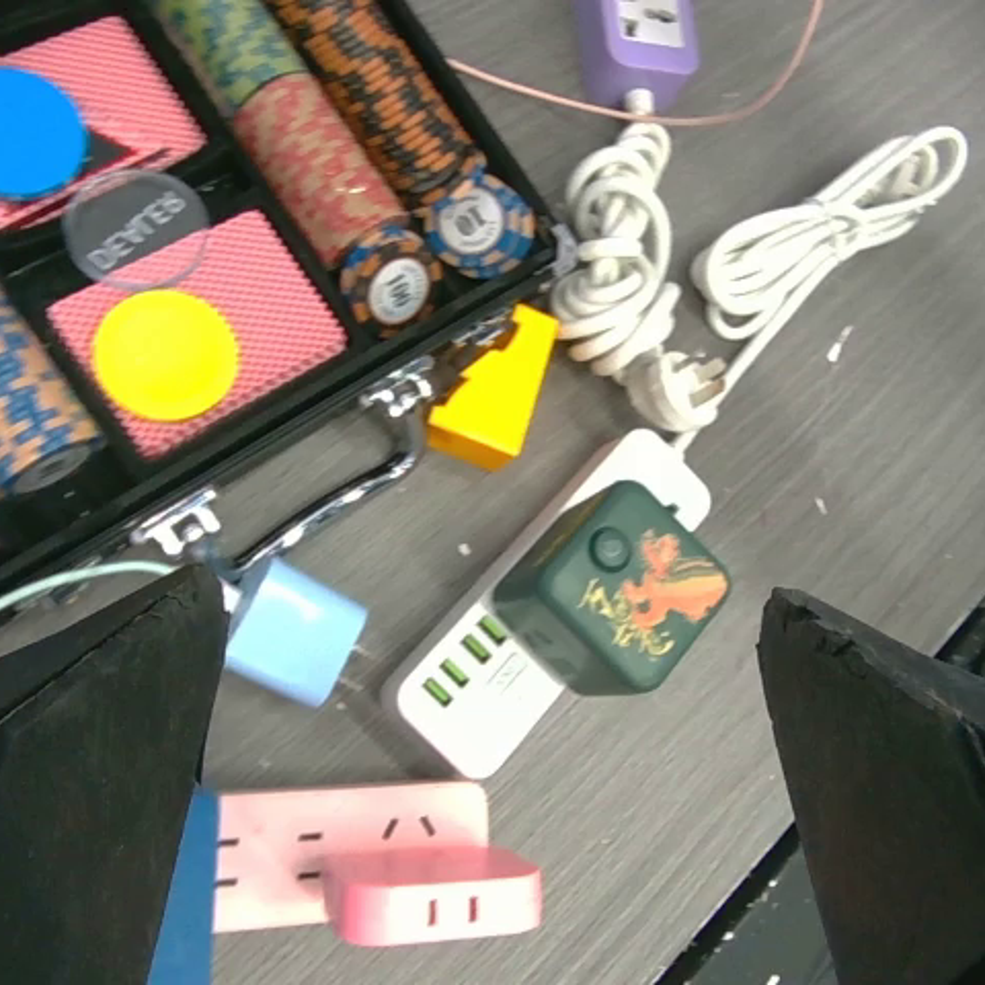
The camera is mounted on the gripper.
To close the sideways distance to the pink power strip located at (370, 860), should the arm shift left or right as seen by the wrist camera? Left
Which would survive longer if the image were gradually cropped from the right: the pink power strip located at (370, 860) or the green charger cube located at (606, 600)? The pink power strip
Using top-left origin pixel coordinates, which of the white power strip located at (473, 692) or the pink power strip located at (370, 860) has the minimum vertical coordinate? The white power strip
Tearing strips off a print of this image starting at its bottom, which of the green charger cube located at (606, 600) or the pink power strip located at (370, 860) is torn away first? The pink power strip
